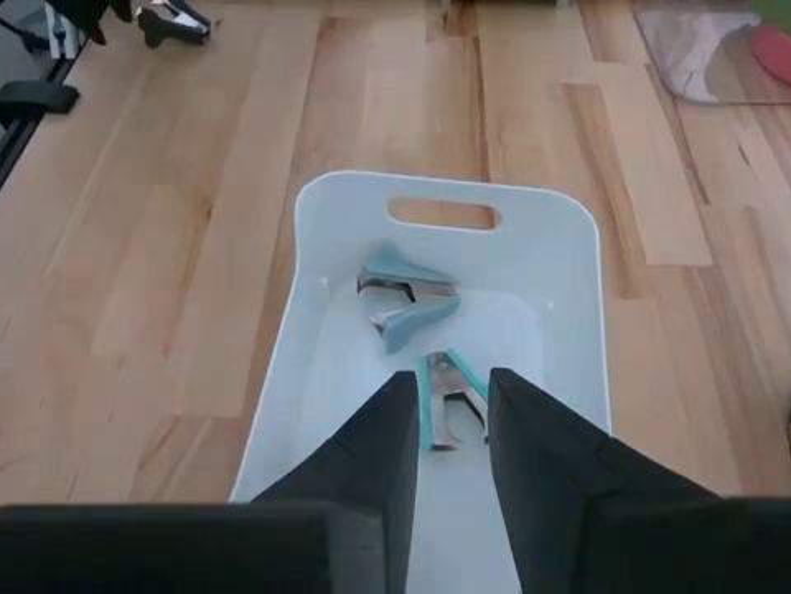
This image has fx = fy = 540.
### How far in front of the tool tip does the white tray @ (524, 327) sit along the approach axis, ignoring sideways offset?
17.7 centimeters

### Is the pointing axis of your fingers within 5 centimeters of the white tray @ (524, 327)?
no

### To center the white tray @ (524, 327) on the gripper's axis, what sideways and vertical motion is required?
right: 5.6 centimeters and down: 6.2 centimeters

